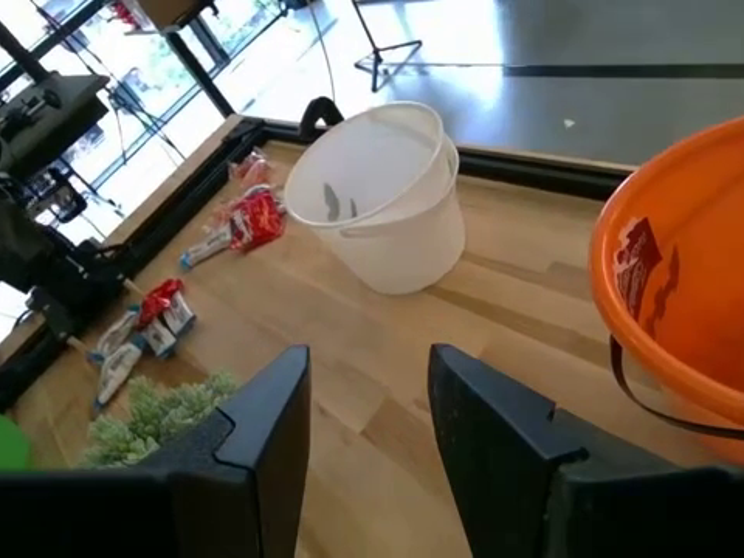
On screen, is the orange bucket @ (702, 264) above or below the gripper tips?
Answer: The orange bucket @ (702, 264) appears above the gripper tips in the picture.
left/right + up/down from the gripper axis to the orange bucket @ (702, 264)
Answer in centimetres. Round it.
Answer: Move the gripper 21cm to the right and 4cm down.
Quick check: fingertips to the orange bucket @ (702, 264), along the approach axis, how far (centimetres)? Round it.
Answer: About 18cm along the axis.
